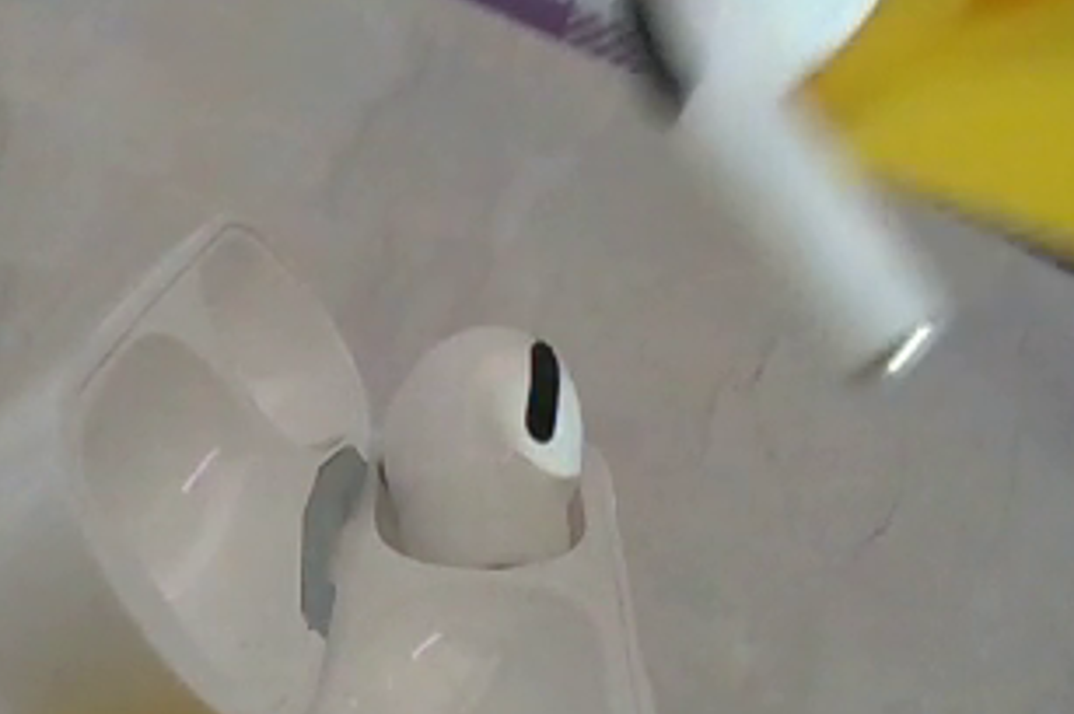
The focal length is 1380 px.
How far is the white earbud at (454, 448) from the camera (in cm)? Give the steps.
Actual size ≈ 1.3 cm
Edges: (379, 448), (582, 448)
Apparent size = 582 - 379 = 203 px
Distance from the camera = focal length * actual size / apparent size = 1380 * 1.3 / 203 = 8.8 cm
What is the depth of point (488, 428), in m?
0.086
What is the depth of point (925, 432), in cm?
49.1
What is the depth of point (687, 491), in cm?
43.1
